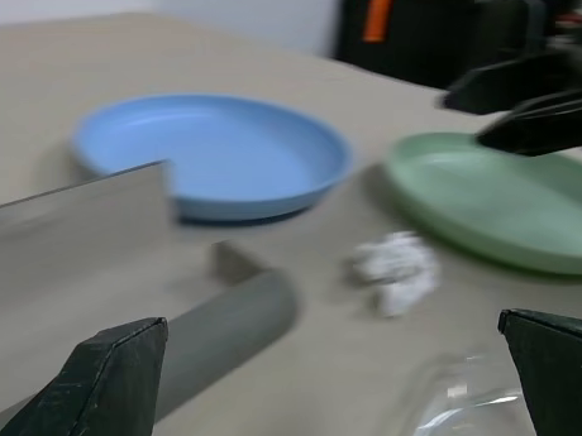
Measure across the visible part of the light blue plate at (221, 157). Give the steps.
Real size ≈ 17.8 cm
Edge pixels: (81, 157), (351, 157)
Size in the image = 351 - 81 = 270 px
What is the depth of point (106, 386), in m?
0.071
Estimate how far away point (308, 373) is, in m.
0.219
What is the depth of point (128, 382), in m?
0.081
